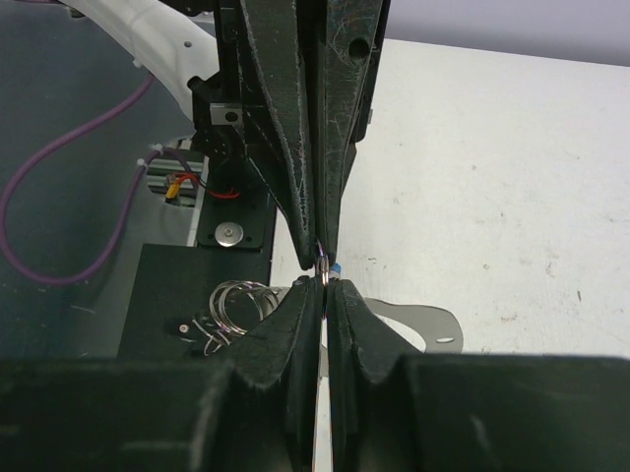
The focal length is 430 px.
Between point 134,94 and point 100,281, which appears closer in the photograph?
point 100,281

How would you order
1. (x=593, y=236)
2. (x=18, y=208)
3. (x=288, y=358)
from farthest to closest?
(x=593, y=236)
(x=18, y=208)
(x=288, y=358)

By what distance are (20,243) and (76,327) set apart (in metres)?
0.115

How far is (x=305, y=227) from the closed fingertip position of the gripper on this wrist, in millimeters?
24

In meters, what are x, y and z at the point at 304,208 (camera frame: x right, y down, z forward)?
(-0.004, -0.010, 0.157)

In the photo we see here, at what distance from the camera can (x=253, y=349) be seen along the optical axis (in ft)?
0.278

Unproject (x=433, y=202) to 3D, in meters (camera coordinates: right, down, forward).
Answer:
(0.143, -0.041, 0.509)

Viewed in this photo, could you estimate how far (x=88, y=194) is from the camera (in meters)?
0.478

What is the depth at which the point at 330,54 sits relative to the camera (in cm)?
15.3

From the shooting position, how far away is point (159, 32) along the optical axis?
38.1 centimetres

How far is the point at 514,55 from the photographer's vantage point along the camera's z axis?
644 millimetres

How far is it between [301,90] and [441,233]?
0.371 m

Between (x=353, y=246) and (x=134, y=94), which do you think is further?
(x=134, y=94)

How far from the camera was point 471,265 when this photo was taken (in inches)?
18.68

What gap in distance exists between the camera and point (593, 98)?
0.614m

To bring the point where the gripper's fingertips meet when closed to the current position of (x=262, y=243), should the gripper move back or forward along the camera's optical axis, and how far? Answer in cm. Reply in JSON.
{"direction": "forward", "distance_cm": 30.9}

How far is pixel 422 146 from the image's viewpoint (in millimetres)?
547

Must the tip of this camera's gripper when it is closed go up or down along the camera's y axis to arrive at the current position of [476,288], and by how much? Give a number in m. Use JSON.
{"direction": "down", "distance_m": 0.040}

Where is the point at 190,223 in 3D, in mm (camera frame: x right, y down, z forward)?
(-135, -13, 471)

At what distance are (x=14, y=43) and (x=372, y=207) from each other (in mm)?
516

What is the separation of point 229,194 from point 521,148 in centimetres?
38.5

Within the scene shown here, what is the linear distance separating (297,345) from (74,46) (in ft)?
2.101

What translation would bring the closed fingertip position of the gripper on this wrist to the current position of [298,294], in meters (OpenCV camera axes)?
(-0.008, -0.001, -0.024)

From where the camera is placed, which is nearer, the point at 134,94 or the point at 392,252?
the point at 392,252

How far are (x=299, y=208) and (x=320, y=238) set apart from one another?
0.014m

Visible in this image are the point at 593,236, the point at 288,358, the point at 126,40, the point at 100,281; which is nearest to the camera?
the point at 288,358

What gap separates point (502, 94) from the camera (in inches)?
23.67
